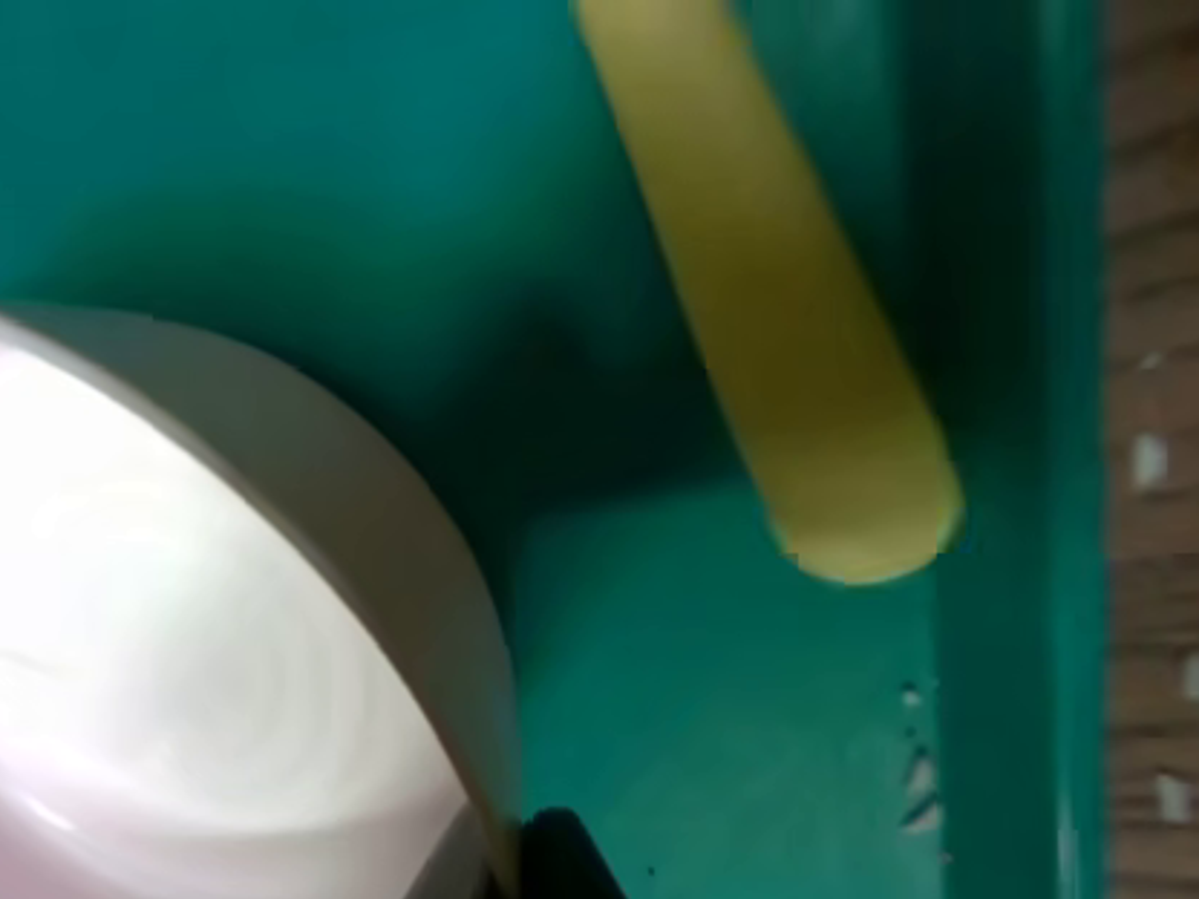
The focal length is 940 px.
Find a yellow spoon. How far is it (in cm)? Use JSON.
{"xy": [831, 419], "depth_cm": 10.9}
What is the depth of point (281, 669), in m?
0.13
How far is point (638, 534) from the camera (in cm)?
12.7
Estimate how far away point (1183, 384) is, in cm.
10.7
